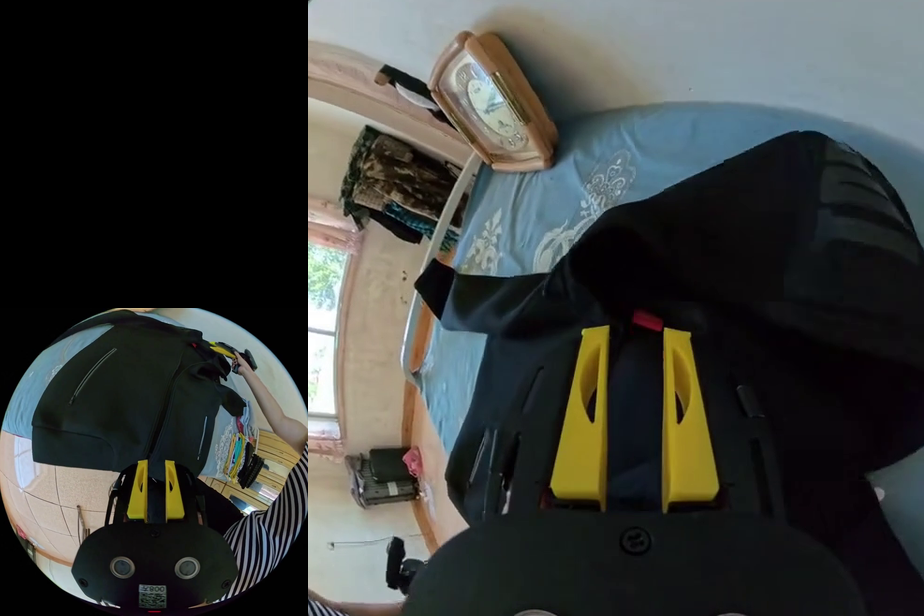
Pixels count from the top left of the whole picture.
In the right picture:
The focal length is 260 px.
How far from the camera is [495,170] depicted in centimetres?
60.4

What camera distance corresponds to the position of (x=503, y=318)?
0.348 m

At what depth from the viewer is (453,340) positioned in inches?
22.40

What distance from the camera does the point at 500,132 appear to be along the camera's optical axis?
47.0 centimetres

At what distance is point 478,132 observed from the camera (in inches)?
19.91

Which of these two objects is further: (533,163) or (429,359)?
(429,359)

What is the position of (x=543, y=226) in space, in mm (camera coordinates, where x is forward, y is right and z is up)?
(423, -121, 135)

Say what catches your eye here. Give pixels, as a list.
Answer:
- small red label (647, 320)
- hood (793, 274)
- clock (493, 103)

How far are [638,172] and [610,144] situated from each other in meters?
0.097

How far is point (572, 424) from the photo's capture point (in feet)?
0.237

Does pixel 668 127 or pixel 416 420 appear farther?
pixel 416 420

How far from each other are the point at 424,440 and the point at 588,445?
8.826ft

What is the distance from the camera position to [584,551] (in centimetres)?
3.8

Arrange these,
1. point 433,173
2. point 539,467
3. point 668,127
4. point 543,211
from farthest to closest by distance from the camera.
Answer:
point 433,173 → point 543,211 → point 668,127 → point 539,467

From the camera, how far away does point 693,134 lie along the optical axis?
28.3cm

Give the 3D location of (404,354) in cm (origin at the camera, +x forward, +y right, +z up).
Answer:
(62.7, -62.2, -11.8)

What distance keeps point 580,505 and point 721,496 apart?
3.7 cm

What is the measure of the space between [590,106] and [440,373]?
69.6cm
